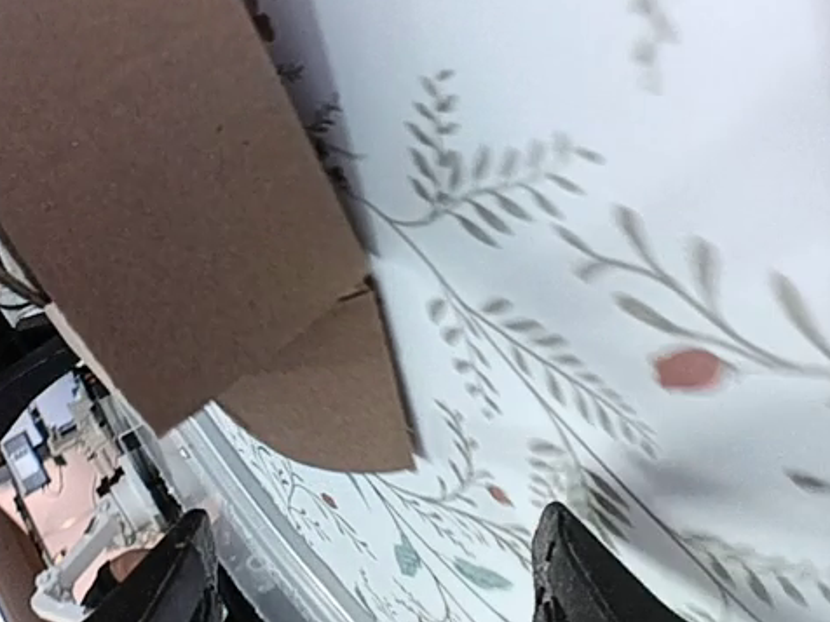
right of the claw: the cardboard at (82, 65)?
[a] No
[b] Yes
a
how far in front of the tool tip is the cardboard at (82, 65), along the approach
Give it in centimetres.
1.5 cm
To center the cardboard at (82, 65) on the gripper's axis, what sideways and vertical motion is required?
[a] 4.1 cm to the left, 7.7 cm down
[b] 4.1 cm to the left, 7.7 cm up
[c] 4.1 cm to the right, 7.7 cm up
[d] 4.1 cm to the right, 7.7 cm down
b
